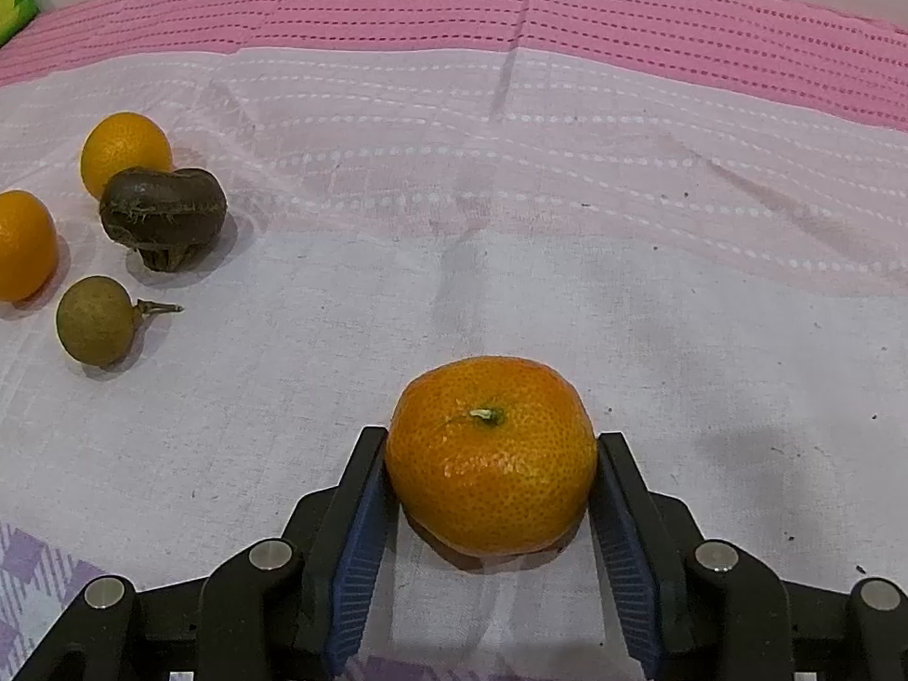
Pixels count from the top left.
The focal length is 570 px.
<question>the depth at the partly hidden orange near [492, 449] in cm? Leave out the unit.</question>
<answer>9.7</answer>
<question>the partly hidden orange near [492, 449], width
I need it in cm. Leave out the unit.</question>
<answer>3.9</answer>
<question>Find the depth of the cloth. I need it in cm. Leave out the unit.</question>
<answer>15.4</answer>
